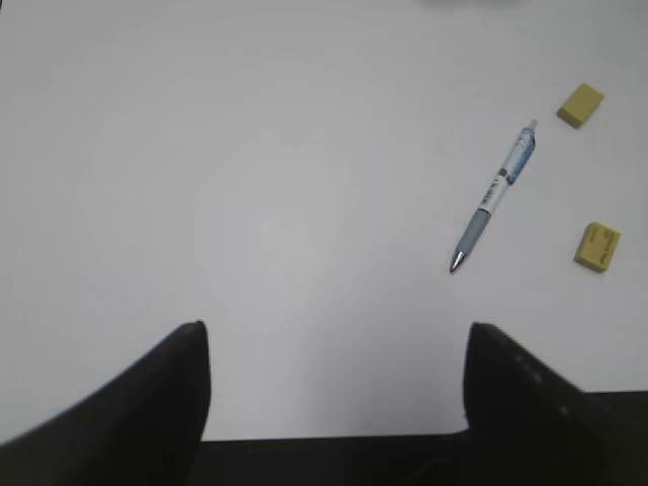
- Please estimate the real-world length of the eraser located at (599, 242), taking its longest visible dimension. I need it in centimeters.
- 3.4 centimeters
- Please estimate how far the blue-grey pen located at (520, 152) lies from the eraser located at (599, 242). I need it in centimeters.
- 9.0 centimeters
